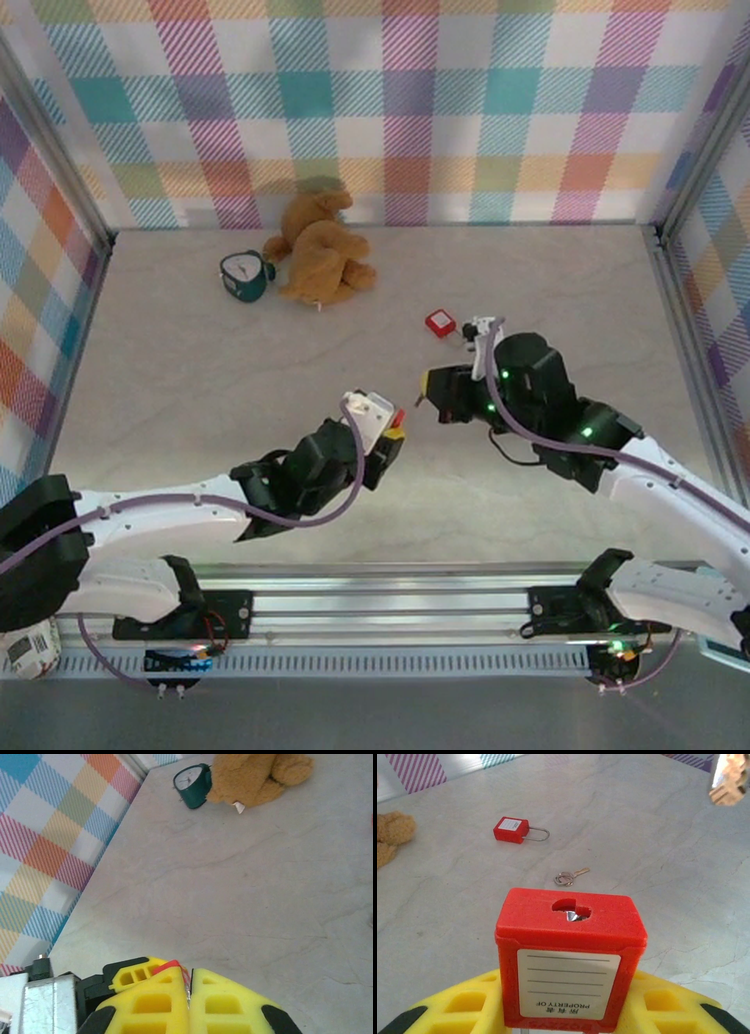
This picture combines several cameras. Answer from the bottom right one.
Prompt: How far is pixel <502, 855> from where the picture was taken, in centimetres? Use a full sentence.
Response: Along the camera's viewing axis, pixel <502, 855> is 34.6 centimetres out.

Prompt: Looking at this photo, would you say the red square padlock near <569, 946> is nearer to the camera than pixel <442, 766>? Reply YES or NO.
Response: YES.

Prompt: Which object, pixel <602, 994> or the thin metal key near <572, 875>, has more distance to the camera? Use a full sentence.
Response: In terms of distance to the camera, between pixel <602, 994> and the thin metal key near <572, 875> the larger belongs to the thin metal key near <572, 875>.

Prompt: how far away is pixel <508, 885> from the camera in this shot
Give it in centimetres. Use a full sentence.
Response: From the viewpoint of this photo, pixel <508, 885> is 30.9 centimetres away.

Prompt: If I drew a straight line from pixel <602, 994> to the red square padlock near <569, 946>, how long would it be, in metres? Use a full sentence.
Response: Pixel <602, 994> and the red square padlock near <569, 946> are 0.021 metres apart.

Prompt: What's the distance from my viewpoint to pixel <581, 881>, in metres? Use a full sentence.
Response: The distance between the lens and pixel <581, 881> is 0.310 metres.

